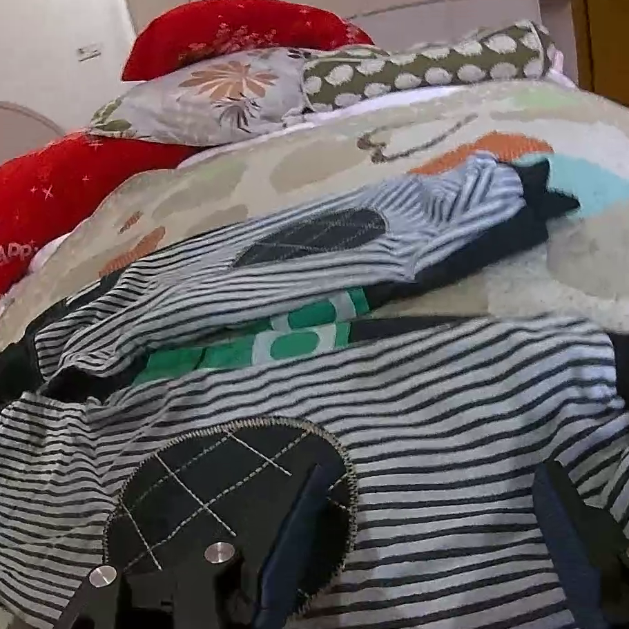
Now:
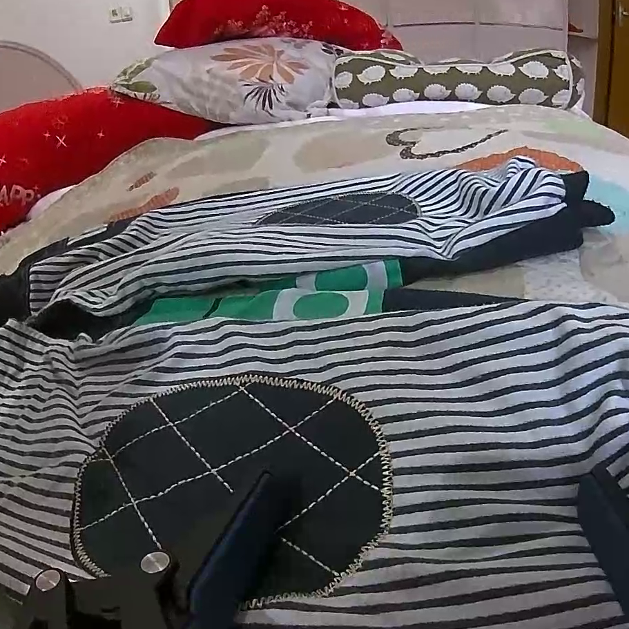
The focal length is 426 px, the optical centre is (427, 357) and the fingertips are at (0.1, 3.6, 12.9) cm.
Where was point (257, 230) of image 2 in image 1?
[231, 275]
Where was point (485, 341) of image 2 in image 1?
[440, 362]
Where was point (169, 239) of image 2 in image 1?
[155, 293]
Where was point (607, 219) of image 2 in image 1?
[572, 207]
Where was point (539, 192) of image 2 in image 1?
[495, 194]
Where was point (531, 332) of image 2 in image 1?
[482, 347]
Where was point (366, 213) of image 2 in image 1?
[335, 236]
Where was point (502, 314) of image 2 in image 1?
[455, 333]
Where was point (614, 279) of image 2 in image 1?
[583, 271]
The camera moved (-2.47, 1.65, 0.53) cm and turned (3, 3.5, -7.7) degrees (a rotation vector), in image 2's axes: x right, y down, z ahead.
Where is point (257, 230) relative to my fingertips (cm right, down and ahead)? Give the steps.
Same point in image 1: (231, 275)
Lens distortion: too large to triangulate
Depth ≈ 19.5 cm
Right of the camera ≈ -8.5 cm
Down from the camera ≈ -6.4 cm
From the fingertips = (right, down, depth) - fingertips = (-8.5, -6.4, 19.5) - (0.1, 3.6, 12.9) = (-8.6, -10.0, 6.6) cm
Between the fingers? no
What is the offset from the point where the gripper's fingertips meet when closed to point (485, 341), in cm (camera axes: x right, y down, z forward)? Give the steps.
Same point in image 1: (440, 362)
Lens distortion: small
Corrected for the turn = (440, 362) rotated by (-3, -3.5, 7.7) degrees = (412, 384)
Parallax in x = 412 - 485 = -73 px
Pixels from centre = 412 - 427 = -15 px
Depth = (focal length * move right - pixels from centre * move ahead) / parallax = (426 * (-2.47) - (-15) * 0.53) / (-73) = (-1052.22 - (-7.95)) / (-73) = -1044.27 / (-73) = 14.3 cm
Right of the camera = (x - centre x) * depth / focal length = (485 - 427) * 14.3 / 426 = 1.9 cm
Down from the camera = (y - centre y) * depth / focal length = (341 - 357) * 14.3 / 426 = -0.5 cm
From the fingertips = (right, down, depth) - fingertips = (1.9, -0.5, 14.3) - (0.1, 3.6, 12.9) = (1.8, -4.1, 1.4) cm
Between the fingers? no
